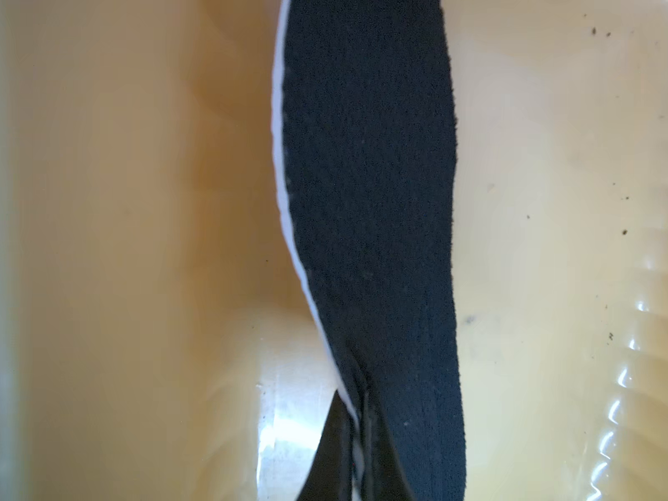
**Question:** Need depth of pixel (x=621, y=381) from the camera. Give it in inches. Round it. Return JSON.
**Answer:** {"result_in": 6}

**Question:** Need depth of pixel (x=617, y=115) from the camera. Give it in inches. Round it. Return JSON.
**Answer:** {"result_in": 5}

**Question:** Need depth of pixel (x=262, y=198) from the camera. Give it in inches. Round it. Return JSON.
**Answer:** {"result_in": 4}

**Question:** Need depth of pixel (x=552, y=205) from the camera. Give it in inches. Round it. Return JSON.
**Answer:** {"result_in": 5}

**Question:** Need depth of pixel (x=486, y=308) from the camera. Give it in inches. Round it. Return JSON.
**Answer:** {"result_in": 5}

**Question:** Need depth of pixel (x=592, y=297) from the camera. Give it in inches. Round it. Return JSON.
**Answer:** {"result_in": 5}

